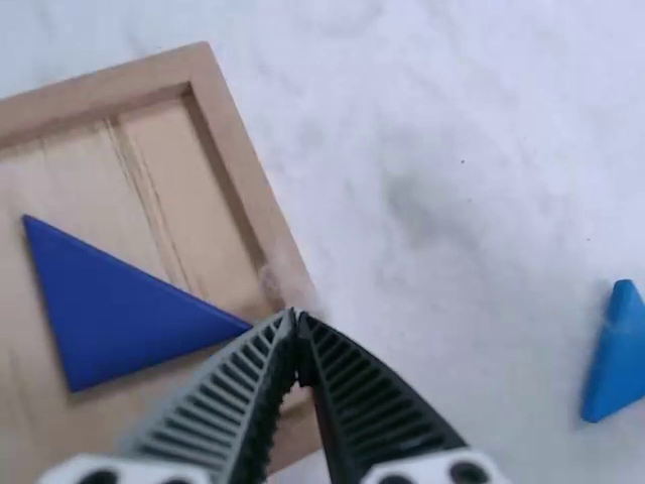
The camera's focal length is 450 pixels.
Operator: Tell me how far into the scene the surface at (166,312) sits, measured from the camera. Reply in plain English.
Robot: In camera coordinates, the surface at (166,312) has a depth of 12.9 cm.
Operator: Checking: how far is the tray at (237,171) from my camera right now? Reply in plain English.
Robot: Measured from the camera, the tray at (237,171) is 13.9 cm away.
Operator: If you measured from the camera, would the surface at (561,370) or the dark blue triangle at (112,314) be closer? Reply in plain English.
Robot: Of the surface at (561,370) and the dark blue triangle at (112,314), the lower depth value goes to the dark blue triangle at (112,314).
